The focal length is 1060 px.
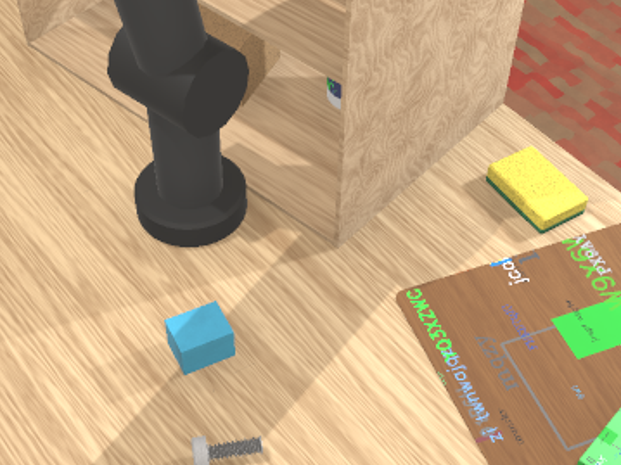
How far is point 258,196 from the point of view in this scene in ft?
3.73

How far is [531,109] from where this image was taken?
2.42 metres

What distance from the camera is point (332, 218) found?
111.0 cm

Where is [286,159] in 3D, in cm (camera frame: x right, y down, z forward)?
(-2.7, -8.0, 116.7)

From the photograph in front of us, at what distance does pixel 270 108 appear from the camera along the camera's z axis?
122.4 centimetres

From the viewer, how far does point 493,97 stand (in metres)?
1.21

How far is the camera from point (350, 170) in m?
1.02

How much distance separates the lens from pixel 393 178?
1.11m

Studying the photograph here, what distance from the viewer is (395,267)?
1075mm

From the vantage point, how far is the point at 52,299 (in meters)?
1.04
